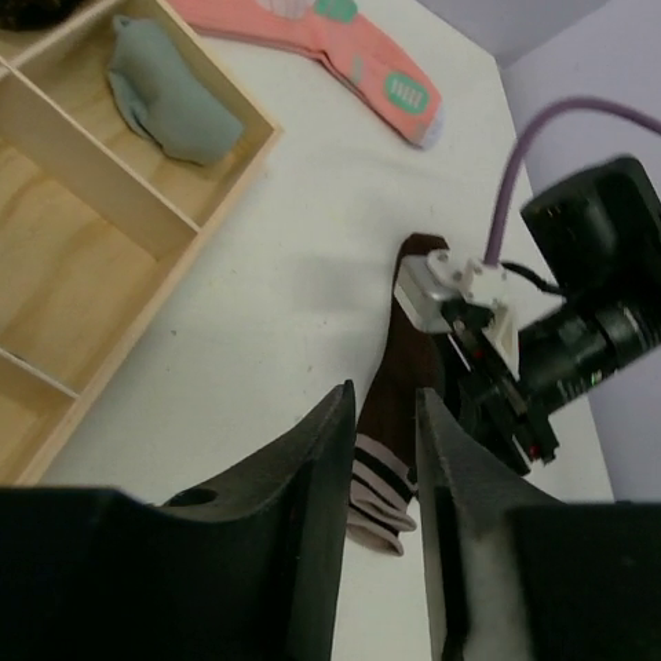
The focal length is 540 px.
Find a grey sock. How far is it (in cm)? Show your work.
Position in the image: (164, 103)
Edges: (126, 122), (189, 70)
Size in the image = √((189 - 126)² + (122 - 70)²) = 82 px
Real size ≈ 5.0 cm
Distance = focal length × real size / size in the image = 540 × 5.0 / 82 = 32.9 cm
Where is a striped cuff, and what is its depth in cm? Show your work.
Position in the image: (382, 488)
Edges: (379, 549), (388, 449)
Size in the image = √((388 - 379)² + (549 - 449)²) = 100 px
Real size ≈ 7.4 cm
Distance = focal length × real size / size in the image = 540 × 7.4 / 100 = 40.0 cm
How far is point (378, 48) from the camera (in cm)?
54.3
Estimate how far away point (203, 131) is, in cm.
32.7
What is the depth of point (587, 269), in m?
0.315
